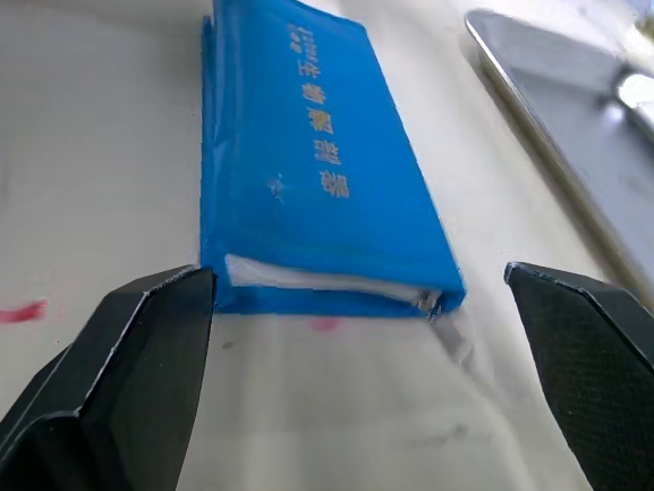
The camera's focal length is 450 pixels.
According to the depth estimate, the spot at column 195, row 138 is 0.175 meters from the camera.
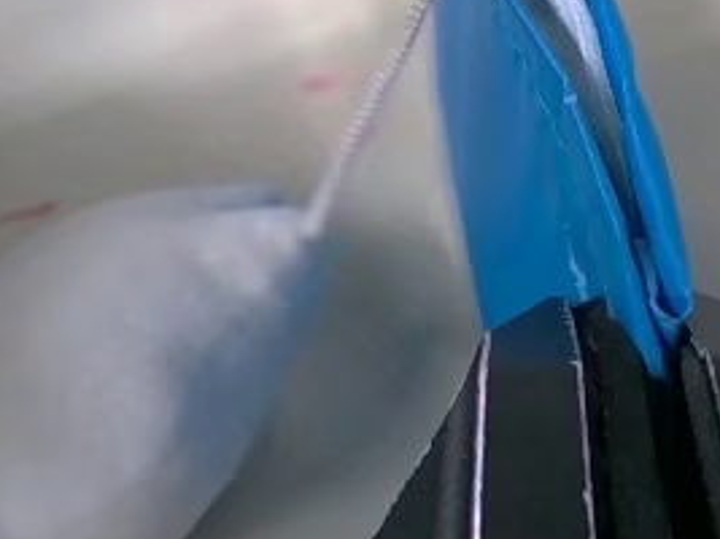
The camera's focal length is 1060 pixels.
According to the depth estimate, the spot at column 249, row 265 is 0.168 meters from the camera.
